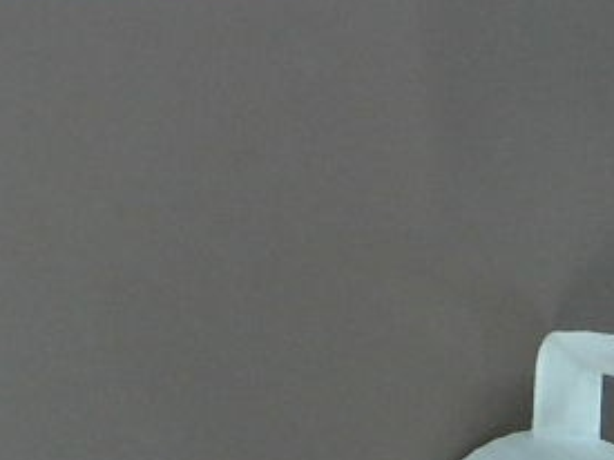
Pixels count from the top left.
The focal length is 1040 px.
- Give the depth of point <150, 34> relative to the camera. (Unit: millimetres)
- 284 millimetres
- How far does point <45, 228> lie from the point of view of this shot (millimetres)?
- 281 millimetres
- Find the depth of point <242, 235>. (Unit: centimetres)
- 28.8 centimetres
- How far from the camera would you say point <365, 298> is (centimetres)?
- 29.2 centimetres
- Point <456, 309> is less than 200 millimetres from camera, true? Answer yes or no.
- no
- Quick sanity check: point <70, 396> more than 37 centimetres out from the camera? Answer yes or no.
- no
